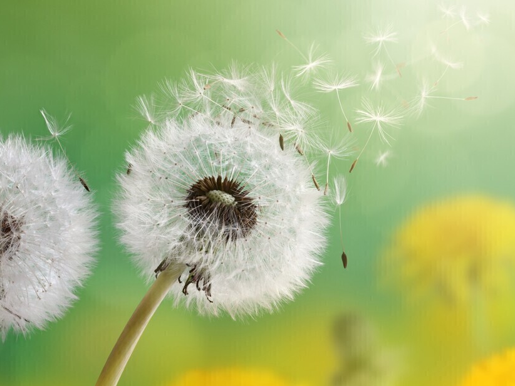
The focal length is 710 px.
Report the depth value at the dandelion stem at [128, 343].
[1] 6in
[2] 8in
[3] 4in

1

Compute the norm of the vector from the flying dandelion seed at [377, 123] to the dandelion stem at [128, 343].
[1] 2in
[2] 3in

2

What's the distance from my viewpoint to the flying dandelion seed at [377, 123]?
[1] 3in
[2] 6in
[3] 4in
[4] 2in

2

